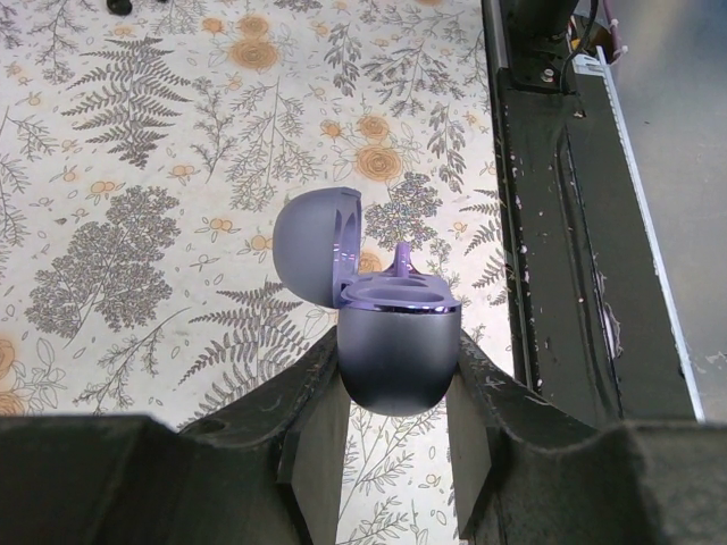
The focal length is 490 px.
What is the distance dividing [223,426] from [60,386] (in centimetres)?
30.3

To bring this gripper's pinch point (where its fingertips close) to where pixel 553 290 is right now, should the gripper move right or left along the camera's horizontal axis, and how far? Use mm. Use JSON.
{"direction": "right", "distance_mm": 143}

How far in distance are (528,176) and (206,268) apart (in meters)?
0.288

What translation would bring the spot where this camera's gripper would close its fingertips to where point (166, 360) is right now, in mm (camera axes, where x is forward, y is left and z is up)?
(186, 141, -38)

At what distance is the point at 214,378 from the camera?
1.086 ft

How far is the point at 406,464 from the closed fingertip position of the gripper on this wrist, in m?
0.196

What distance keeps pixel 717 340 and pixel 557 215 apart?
0.165 metres

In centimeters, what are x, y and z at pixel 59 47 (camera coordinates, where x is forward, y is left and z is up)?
(46.0, 27.0, 20.2)

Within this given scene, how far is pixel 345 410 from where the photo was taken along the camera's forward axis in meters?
0.124

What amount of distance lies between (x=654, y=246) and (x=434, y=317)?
1.301ft

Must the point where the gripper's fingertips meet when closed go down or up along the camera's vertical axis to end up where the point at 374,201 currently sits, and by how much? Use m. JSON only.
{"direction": "up", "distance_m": 0.080}

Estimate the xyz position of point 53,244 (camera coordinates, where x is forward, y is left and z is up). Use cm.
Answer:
(36.8, 22.1, 2.0)

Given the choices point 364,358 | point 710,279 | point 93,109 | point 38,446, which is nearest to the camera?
point 38,446

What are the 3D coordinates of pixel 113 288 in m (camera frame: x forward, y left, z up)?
(0.355, 0.174, -0.012)

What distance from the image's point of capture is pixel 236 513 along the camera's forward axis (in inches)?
2.19

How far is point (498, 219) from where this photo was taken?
1.355 feet

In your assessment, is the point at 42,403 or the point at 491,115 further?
the point at 491,115

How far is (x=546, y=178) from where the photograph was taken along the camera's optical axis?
1.434ft

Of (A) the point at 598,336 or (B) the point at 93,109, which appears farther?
(B) the point at 93,109

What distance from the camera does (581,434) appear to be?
7.0cm

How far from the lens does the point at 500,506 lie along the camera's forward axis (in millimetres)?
57

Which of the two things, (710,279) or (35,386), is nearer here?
(35,386)

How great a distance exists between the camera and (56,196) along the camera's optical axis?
0.387 metres

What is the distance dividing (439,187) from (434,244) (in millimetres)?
59

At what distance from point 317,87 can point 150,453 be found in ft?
1.540

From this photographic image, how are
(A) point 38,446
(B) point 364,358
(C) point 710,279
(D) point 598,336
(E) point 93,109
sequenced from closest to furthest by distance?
(A) point 38,446
(B) point 364,358
(D) point 598,336
(C) point 710,279
(E) point 93,109

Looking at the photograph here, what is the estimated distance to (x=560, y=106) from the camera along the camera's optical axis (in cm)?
48.3
